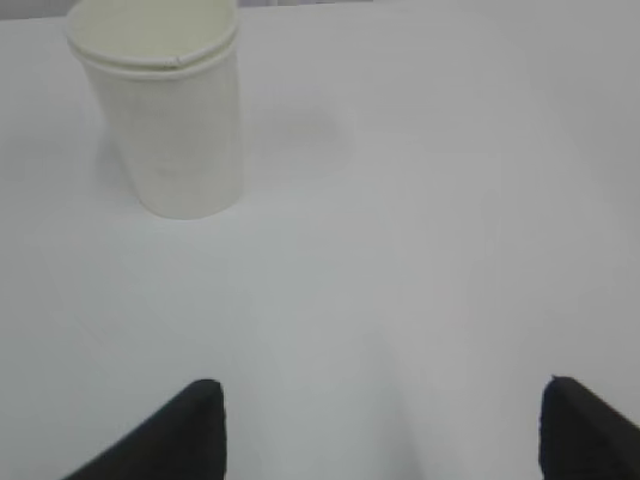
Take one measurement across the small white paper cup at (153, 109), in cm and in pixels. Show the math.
Physical size ≈ 5.7 cm
Opposite edges: (102, 111), (239, 106)
Apparent size = √((239 - 102)² + (111 - 106)²) = 137 px
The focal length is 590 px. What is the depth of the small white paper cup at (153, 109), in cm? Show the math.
Depth = focal length · physical size / apparent size = 590 · 5.7 / 137 = 24.5 cm
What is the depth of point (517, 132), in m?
0.350
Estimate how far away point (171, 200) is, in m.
0.280
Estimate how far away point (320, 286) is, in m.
0.261
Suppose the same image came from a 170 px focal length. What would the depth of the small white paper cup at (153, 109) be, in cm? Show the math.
Depth = focal length · physical size / apparent size = 170 · 5.7 / 137 = 7.1 cm
